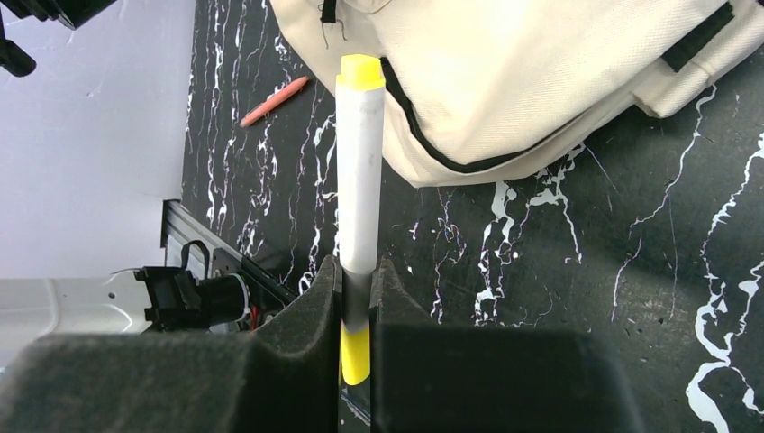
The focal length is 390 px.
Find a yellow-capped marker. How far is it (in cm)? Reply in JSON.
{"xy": [359, 96], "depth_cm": 9.6}
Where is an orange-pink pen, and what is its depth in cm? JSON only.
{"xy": [274, 101], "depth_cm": 45.7}
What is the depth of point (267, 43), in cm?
47.6
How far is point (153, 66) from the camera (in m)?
0.633
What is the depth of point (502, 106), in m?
0.214
